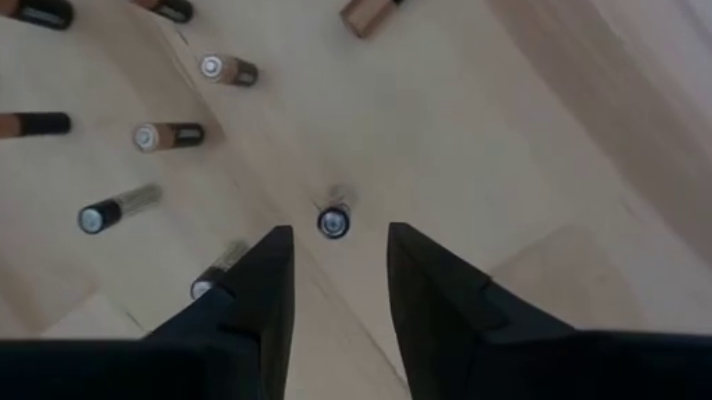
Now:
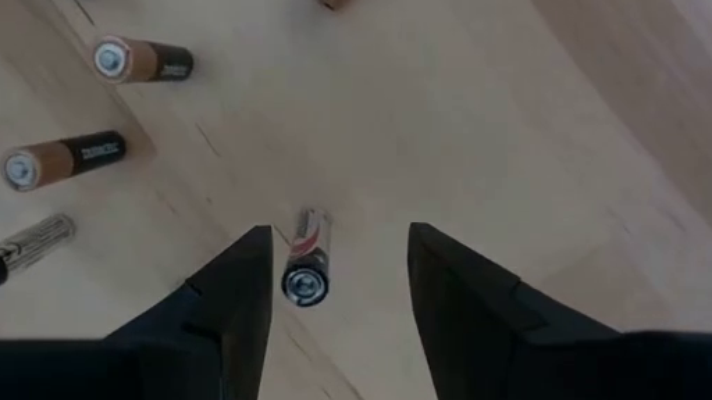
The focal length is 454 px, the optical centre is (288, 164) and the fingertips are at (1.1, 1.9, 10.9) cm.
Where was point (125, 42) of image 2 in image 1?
[220, 55]
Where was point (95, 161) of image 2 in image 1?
[185, 141]
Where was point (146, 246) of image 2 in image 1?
[214, 210]
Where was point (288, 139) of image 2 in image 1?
[324, 132]
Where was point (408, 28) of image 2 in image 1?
[416, 54]
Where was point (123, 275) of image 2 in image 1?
[194, 232]
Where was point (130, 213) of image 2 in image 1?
[203, 184]
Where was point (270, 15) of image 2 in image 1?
[315, 41]
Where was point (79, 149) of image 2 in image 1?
[178, 129]
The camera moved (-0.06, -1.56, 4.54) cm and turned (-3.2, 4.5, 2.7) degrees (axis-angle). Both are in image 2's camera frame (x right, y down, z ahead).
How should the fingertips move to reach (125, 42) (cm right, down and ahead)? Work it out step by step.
In image 1: (220, 55)
Lens distortion: small
Corrected for the turn = (220, 55) rotated by (3.2, -4.5, -2.7) degrees = (176, 30)
Disparity in x = 176 − 125 = 51 px
Pixels from centre = 176 − 288 = -112 px
Depth = (focal length × move right − pixels from centre × move ahead) / disparity = (454 × (-0.06) − (-112) × 4.54) / 51 = (-27.24 − (-508.48)) / 51 = 481.24 / 51 = 9.4 cm
Right of the camera = (x − centre x) × depth / focal length = (125 − 288) × 9.4 / 454 = -3.4 cm
Down from the camera = (y − centre y) × depth / focal length = (42 − 164) × 9.4 / 454 = -2.5 cm
From the fingertips = (right, down, depth) − fingertips = (-3.4, -2.5, 9.4) − (1.1, 1.9, 10.9) = (-4.5, -4.4, -1.5) cm
Between the fingers? no
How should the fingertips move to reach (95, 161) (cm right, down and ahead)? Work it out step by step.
In image 1: (185, 141)
Lens distortion: small
Corrected for the turn = (185, 141) rotated by (3.2, -4.5, -2.7) degrees = (145, 121)
Disparity in x = 145 − 95 = 50 px
Pixels from centre = 145 − 288 = -143 px
Depth = (focal length × move right − pixels from centre × move ahead) / disparity = (454 × (-0.06) − (-143) × 4.54) / 50 = (-27.24 − (-649.22)) / 50 = 621.98 / 50 = 12.4 cm
Right of the camera = (x − centre x) × depth / focal length = (95 − 288) × 12.4 / 454 = -5.3 cm
Down from the camera = (y − centre y) × depth / focal length = (161 − 164) × 12.4 / 454 = -0.1 cm
From the fingertips = (right, down, depth) − fingertips = (-5.3, -0.1, 12.4) − (1.1, 1.9, 10.9) = (-6.4, -2.0, 1.5) cm
Between the fingers? no
